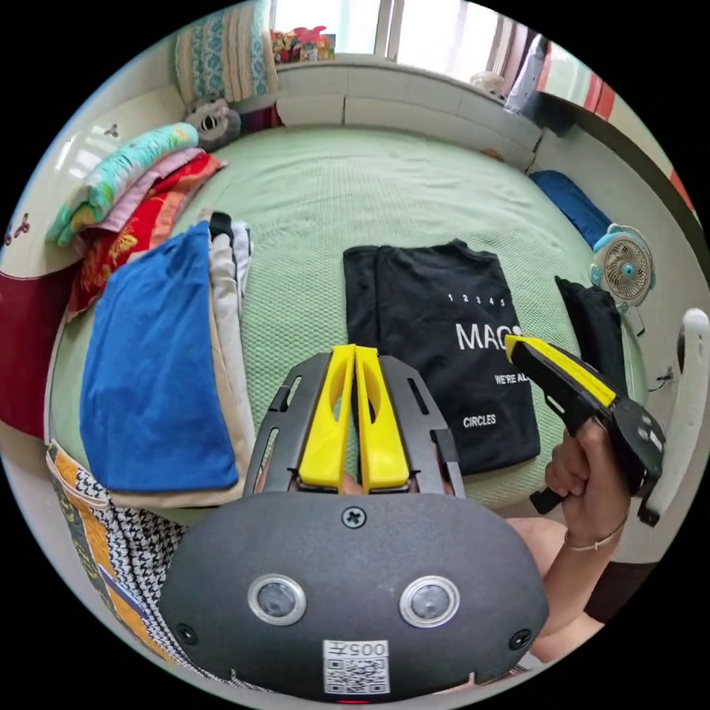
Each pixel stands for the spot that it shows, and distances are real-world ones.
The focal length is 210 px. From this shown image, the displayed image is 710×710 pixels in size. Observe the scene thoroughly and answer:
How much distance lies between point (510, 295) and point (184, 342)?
0.472 meters

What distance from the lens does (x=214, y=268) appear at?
183 mm

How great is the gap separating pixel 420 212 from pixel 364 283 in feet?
0.847

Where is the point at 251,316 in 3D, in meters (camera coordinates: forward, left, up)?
(0.263, 0.149, 0.060)

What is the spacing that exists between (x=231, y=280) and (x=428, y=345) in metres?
0.249

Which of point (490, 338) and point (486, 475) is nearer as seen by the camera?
point (486, 475)

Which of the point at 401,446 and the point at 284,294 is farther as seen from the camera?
the point at 284,294

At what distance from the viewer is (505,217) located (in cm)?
41.4

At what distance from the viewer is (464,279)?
0.983 ft

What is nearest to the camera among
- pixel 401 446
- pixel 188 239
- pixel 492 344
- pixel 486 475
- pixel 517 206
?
pixel 401 446

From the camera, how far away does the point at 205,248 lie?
17.6cm

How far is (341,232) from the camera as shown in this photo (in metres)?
0.326

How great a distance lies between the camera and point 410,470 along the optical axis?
0.065 meters

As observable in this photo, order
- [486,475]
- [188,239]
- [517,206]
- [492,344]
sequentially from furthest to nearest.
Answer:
[517,206]
[492,344]
[486,475]
[188,239]

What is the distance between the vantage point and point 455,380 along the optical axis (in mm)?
246

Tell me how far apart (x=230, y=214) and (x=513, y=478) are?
0.749 m

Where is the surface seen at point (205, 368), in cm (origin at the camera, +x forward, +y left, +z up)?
(17.3, 15.2, -0.9)

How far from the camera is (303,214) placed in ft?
1.116

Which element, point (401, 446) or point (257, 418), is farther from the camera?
point (257, 418)

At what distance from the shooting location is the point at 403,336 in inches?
10.35

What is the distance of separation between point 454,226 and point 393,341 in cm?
32.2

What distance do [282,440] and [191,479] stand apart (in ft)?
0.664

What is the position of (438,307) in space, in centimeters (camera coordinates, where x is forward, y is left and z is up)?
(27.8, -11.5, 7.5)
